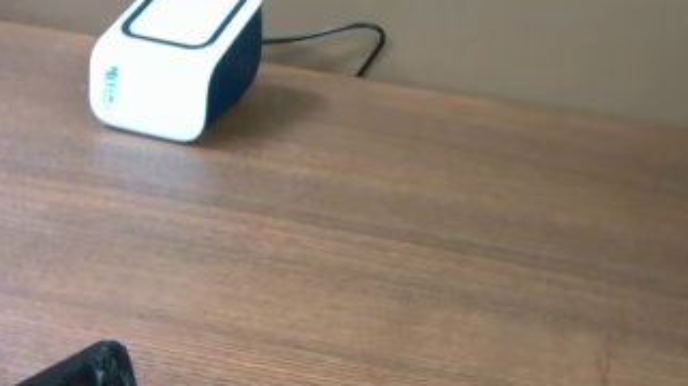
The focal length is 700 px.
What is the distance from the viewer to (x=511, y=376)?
0.340 m

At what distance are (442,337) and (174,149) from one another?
9.66 inches

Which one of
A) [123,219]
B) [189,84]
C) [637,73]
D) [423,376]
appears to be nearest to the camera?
[423,376]

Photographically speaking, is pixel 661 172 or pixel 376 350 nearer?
pixel 376 350

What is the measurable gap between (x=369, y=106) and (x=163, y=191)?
19.8cm

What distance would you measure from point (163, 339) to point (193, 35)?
0.240m

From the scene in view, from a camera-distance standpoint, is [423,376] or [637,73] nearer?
[423,376]

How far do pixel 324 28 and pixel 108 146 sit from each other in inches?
8.73

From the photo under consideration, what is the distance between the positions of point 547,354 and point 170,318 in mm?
189

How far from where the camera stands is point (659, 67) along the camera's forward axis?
0.574 m

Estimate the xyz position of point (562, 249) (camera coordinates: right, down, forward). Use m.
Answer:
(0.138, 0.036, 0.429)

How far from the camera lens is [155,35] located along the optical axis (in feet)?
1.680

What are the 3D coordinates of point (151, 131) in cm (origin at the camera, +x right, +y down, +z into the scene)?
(-13.3, -4.5, 52.1)

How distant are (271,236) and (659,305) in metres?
0.231

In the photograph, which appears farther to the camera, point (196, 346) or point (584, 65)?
point (584, 65)

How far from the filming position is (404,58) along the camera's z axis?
0.630 metres

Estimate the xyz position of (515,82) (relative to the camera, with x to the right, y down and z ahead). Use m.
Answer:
(0.157, -0.100, 0.615)

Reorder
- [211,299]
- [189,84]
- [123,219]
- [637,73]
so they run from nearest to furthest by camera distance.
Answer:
[211,299] → [123,219] → [189,84] → [637,73]

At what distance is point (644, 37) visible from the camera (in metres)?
0.564

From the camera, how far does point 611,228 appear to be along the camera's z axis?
453 mm

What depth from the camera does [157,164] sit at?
49.1 centimetres

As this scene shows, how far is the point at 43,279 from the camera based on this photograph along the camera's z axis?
390 mm

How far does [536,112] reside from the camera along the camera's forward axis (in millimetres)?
602
